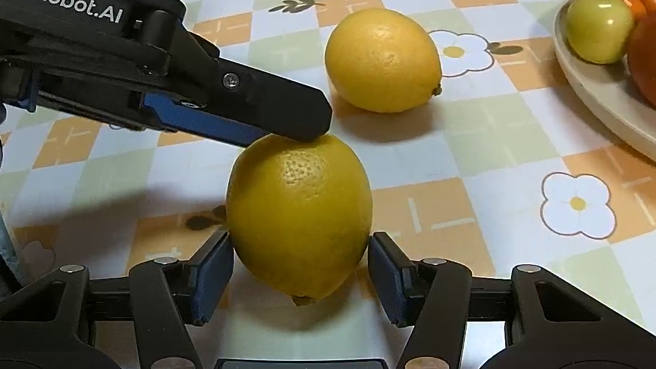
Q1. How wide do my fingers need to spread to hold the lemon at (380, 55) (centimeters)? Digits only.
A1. 5.8

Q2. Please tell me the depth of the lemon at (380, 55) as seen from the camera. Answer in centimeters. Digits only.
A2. 20.3

